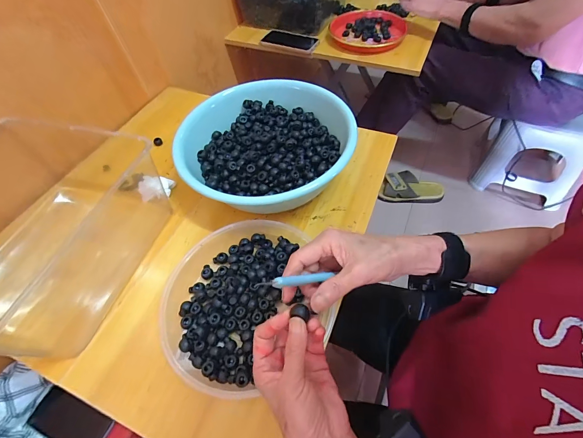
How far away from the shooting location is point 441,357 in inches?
12.61

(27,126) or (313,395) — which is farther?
(27,126)

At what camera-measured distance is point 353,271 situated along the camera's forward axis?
0.276 meters

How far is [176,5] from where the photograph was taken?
724mm

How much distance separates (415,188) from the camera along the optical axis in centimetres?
106.5

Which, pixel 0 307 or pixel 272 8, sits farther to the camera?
pixel 272 8

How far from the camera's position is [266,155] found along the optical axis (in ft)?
1.701

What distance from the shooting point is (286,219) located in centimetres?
50.6

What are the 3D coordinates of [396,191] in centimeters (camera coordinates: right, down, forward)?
(38.0, -10.1, 105.0)

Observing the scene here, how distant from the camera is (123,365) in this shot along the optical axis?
420mm

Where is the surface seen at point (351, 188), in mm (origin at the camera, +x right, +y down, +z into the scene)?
(109, -55, 530)

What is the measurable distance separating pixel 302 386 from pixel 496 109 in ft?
3.134

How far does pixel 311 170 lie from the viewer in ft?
1.631

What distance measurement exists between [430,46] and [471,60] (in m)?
0.124

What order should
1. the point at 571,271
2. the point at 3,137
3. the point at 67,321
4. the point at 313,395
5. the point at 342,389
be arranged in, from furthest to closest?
the point at 342,389 → the point at 3,137 → the point at 67,321 → the point at 313,395 → the point at 571,271

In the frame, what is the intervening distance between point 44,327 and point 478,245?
56.7 centimetres

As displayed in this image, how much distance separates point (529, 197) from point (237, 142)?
1024 mm

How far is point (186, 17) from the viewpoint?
0.759m

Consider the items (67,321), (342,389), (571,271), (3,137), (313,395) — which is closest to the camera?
(571,271)

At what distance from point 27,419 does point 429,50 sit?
1.228m

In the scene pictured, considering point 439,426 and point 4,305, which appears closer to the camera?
point 439,426

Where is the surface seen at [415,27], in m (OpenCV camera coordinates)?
(0.346, -0.534, 0.787)

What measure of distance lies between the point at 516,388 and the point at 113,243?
0.562 metres
